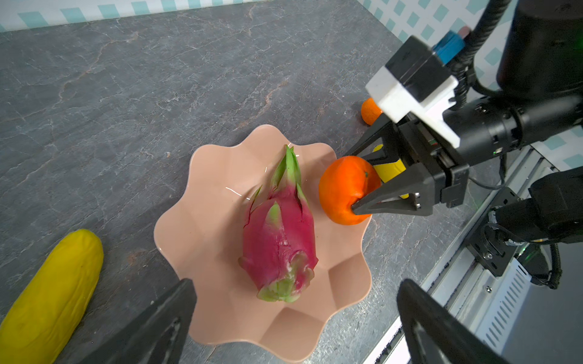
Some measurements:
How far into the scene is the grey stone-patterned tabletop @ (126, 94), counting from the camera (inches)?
13.6 inches
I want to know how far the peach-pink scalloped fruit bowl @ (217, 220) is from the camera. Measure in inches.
10.6 inches
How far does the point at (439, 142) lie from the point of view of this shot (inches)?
7.4 inches
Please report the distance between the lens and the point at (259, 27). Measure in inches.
19.9 inches
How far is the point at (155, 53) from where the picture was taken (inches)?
15.6 inches
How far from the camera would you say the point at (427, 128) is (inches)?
7.9 inches
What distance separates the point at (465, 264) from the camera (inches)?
13.6 inches
